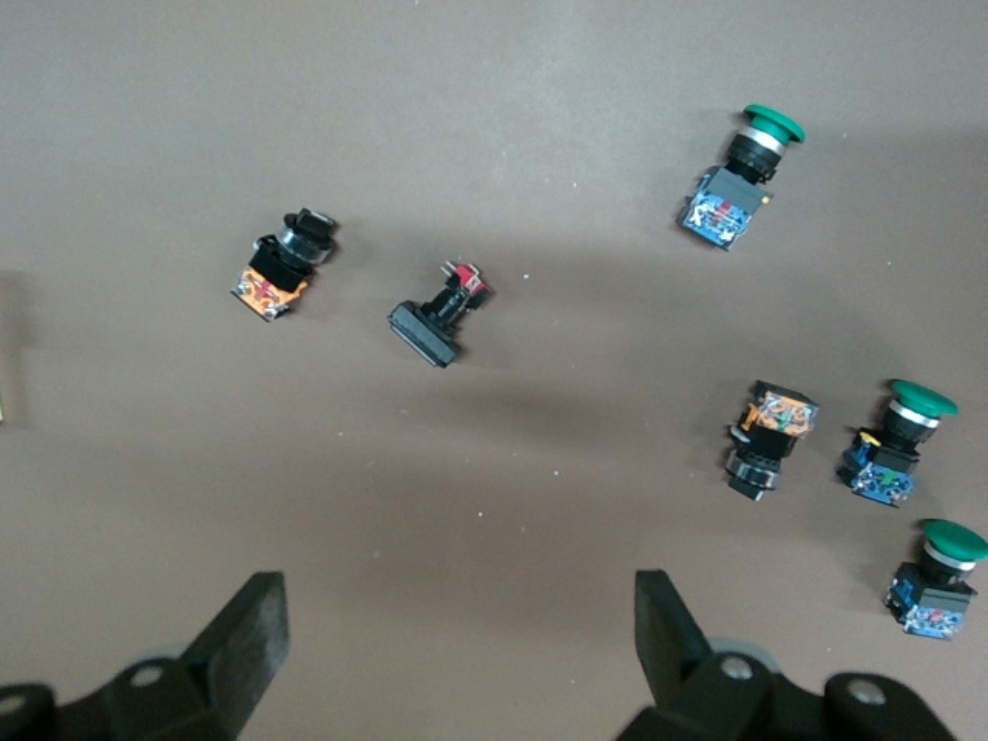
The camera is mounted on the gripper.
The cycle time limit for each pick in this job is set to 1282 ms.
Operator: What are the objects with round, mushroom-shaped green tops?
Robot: Push-button switches
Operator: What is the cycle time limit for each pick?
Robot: 1282 ms
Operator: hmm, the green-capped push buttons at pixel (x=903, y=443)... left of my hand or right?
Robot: Right.
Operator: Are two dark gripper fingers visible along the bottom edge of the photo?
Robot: Yes, two dark gripper fingers are visible there.
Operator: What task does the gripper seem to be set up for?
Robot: It seems to be picking up or sorting small electrical switches scattered on a flat surface.
